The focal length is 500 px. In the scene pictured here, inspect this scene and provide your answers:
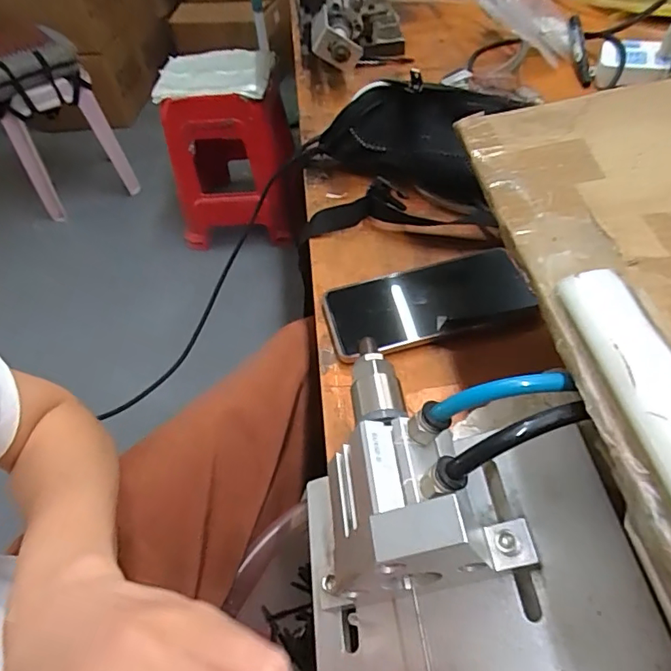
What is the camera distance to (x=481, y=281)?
0.42 m

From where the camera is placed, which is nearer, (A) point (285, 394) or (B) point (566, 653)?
(B) point (566, 653)

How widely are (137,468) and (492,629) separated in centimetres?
31.2

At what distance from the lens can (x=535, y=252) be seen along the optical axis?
0.25m

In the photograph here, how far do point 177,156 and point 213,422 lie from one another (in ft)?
4.12

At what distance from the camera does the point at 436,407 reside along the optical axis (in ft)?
0.73

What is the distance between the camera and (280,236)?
1.65 meters

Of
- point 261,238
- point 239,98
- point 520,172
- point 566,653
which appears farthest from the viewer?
point 261,238

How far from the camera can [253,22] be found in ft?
7.38

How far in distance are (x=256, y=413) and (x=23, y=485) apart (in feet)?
0.63

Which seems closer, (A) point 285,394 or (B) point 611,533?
(B) point 611,533

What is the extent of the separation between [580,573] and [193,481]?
312 millimetres

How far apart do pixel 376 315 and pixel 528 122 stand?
174mm

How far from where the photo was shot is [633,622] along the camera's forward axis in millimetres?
208

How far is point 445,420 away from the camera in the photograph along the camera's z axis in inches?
8.79

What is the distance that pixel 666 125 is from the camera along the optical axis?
0.30 metres

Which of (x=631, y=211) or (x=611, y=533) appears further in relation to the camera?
(x=631, y=211)

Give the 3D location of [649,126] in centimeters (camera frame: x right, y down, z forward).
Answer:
(18.7, -12.5, 29.9)

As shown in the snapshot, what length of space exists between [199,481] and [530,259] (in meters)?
0.33

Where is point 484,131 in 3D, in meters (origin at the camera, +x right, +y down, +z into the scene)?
(0.101, -0.138, 0.339)

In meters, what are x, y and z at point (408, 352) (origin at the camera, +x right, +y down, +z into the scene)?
(0.056, 0.013, 0.384)

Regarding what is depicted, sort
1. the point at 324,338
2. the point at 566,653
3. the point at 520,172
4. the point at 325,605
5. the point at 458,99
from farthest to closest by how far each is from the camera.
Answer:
the point at 458,99, the point at 324,338, the point at 520,172, the point at 325,605, the point at 566,653

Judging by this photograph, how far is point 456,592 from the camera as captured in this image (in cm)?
24.3
